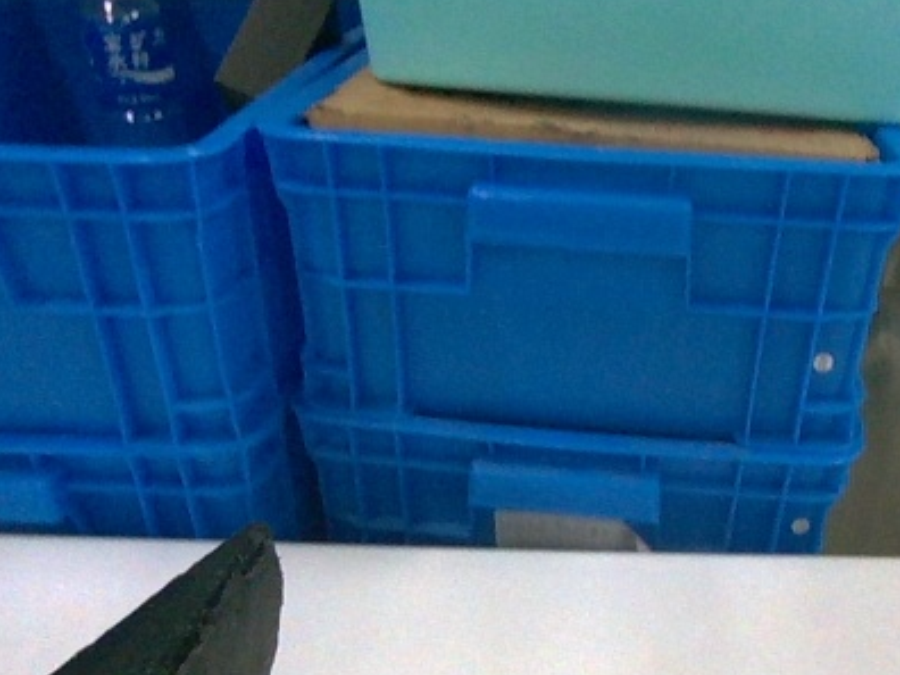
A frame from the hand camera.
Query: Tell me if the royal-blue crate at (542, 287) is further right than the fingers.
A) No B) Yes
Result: A
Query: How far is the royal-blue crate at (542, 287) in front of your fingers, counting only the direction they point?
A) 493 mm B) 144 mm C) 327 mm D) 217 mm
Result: C
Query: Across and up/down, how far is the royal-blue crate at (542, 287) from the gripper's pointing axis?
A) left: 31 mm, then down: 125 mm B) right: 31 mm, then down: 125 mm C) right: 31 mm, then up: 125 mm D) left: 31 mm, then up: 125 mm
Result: A
